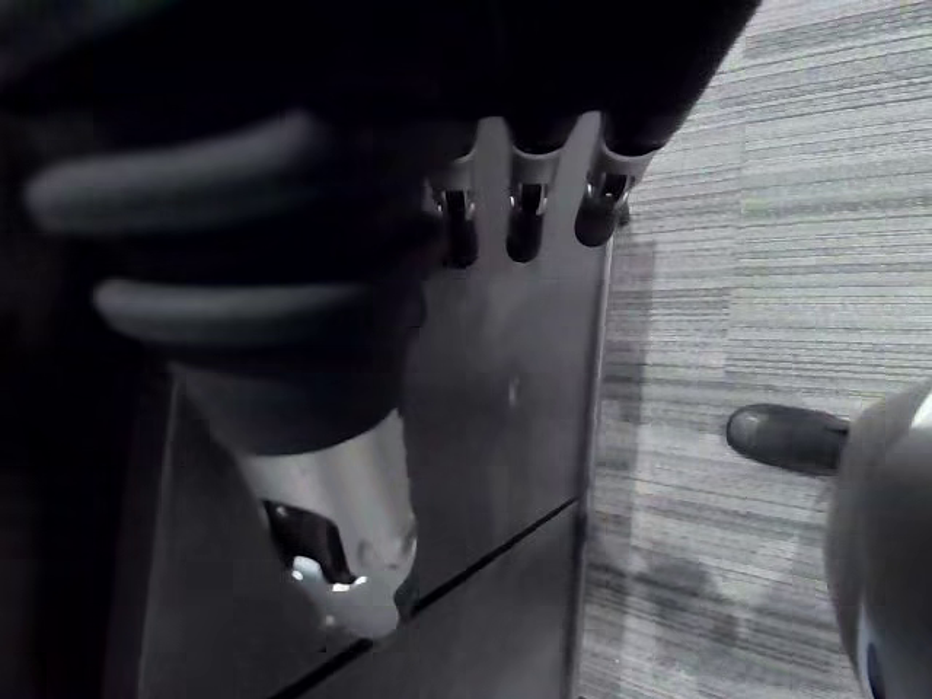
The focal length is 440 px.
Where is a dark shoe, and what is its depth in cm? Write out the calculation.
Pixel: (778, 436)
Opposite edges: (781, 466), (790, 408)
Span in the image = √((790 - 781)² + (466 - 408)²) = 59 px
Physical span ≈ 6.7 cm
Distance from the camera = focal length · physical span / span in the image = 440 · 6.7 / 59 = 50.0 cm
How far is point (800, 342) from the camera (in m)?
0.50
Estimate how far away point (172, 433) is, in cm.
8.0
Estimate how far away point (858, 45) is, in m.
0.50
